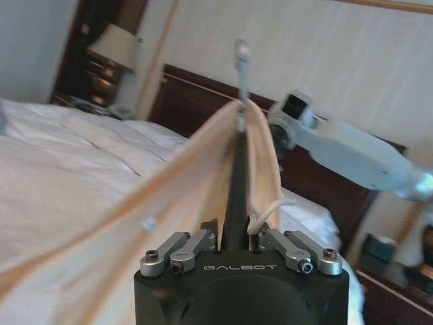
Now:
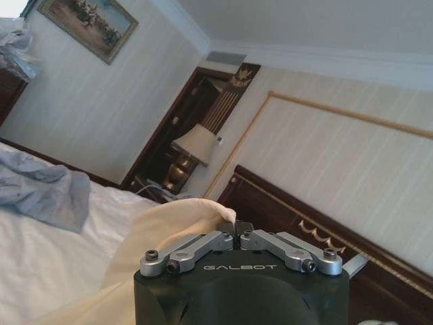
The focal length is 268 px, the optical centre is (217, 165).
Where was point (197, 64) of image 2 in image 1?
out of view
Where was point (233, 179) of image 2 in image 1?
[165, 80]
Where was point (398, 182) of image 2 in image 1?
[313, 50]
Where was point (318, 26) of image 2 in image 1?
out of view
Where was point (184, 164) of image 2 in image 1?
[108, 74]
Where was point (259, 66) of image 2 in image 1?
out of view
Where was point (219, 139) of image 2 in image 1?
[140, 40]
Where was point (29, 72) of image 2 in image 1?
out of view
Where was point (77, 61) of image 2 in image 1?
out of view
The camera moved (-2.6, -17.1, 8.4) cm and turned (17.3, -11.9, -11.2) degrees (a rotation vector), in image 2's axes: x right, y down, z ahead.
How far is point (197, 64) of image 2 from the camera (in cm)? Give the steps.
Same point in image 1: out of view, so can't triangulate
Depth by eye ≈ 375.0 cm
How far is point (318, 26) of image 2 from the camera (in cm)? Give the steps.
Same point in image 1: out of view, so can't triangulate
Depth by eye ≈ 219.8 cm
